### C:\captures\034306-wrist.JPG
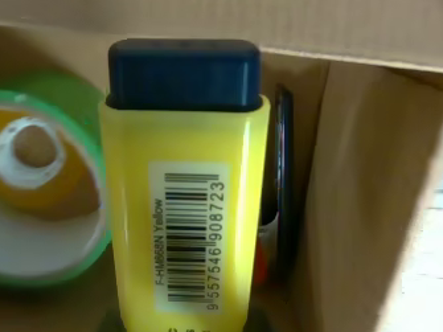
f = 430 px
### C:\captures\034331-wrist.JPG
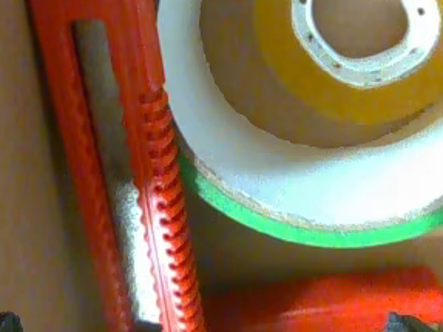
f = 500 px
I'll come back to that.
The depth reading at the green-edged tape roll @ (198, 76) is 136 millimeters.
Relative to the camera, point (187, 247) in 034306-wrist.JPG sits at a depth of 72 millimeters.
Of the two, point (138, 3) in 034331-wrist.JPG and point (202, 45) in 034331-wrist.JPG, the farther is point (202, 45) in 034331-wrist.JPG.
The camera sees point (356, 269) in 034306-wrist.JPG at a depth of 161 millimeters.
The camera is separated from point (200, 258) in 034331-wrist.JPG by 179 millimeters.
